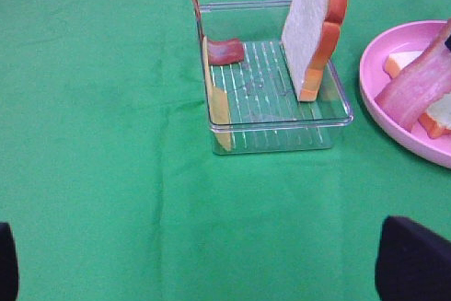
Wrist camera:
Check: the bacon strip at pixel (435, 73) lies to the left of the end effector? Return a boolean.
False
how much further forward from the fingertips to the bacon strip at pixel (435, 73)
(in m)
0.311 m
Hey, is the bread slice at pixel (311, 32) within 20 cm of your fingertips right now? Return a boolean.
False
